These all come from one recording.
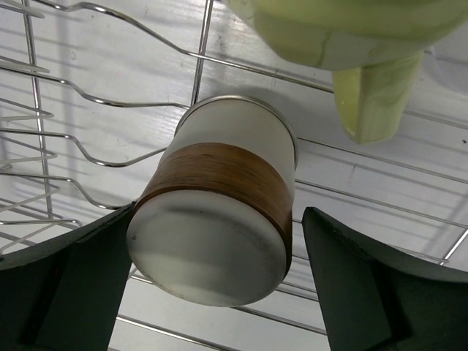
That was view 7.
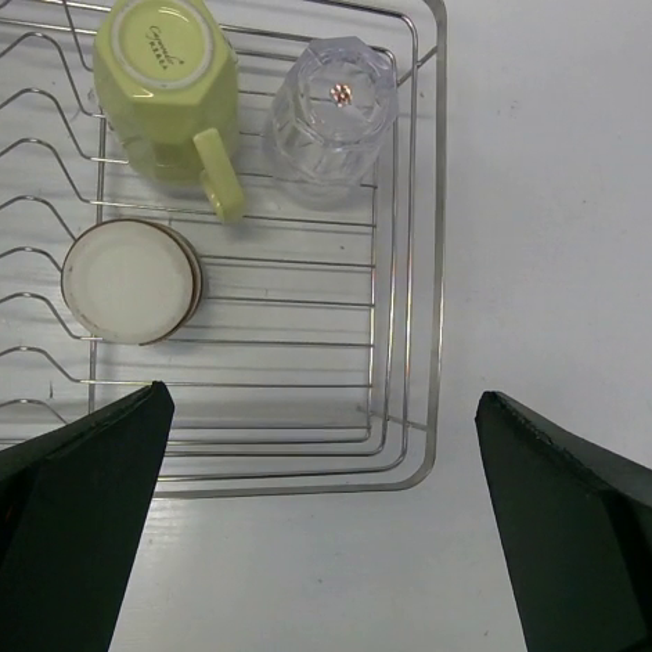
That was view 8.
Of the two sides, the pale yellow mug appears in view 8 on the left.
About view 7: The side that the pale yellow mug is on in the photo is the right.
